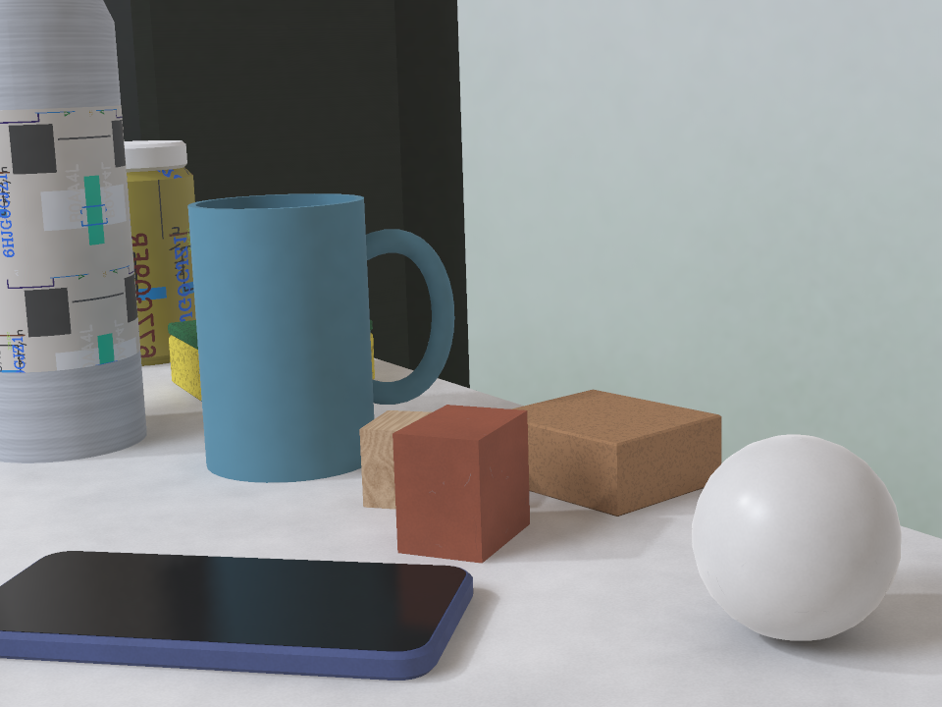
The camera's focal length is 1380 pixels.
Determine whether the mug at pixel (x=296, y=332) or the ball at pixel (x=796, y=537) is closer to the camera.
Closer: the ball
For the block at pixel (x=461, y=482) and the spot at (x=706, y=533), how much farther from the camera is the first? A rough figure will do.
by 8 cm
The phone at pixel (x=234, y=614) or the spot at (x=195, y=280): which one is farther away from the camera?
The spot at (x=195, y=280) is the more distant one.
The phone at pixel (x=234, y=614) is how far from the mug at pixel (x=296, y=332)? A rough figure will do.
Around 17 cm, point to point.
